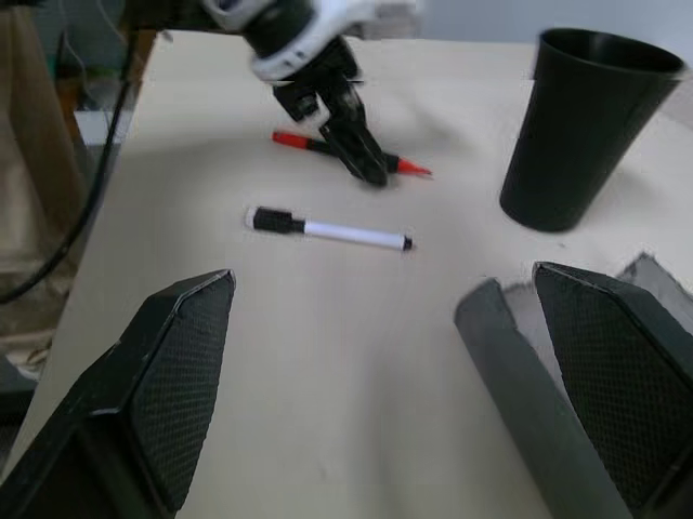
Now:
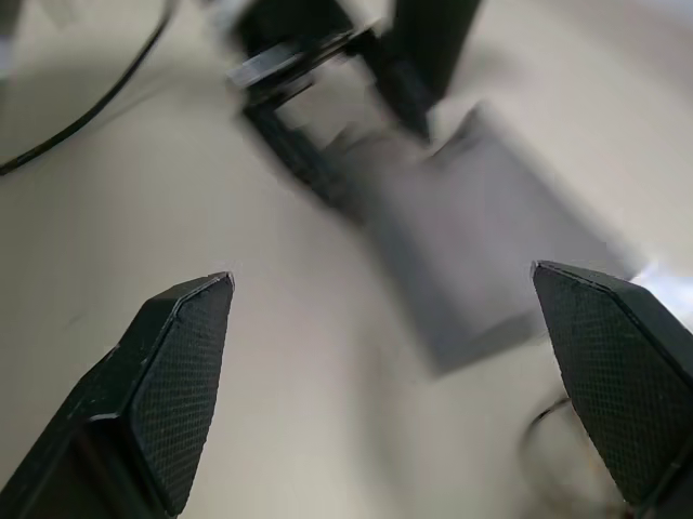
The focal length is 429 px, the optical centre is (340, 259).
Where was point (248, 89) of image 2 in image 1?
moved
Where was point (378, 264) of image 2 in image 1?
[536, 475]
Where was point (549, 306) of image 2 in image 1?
on the gripper
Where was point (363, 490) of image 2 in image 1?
out of view
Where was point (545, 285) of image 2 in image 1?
on the gripper
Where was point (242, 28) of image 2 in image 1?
moved
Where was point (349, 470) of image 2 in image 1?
out of view
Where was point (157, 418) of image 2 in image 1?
on the gripper
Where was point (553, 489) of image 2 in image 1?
out of view
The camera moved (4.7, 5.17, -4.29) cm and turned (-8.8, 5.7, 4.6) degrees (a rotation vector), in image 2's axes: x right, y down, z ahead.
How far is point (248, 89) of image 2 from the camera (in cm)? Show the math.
In image 1: it moved, so can't triangulate
Estimated depth: about 19.4 cm
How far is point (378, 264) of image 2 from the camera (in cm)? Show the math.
In image 1: (536, 475)
Lens distortion: small
With the camera's turn undone = (536, 475) rotated by (8.8, -5.7, -4.6) degrees = (489, 378)
Disparity in y = 378 - 264 = 114 px
Pixels from centre = 378 - 259 = 119 px
Depth = (focal length * move down - pixels from centre * move ahead) / disparity = (429 * 5.17 - 119 * (-4.29)) / 114 = (2217.93 - (-510.51)) / 114 = 2728.44 / 114 = 23.9 cm
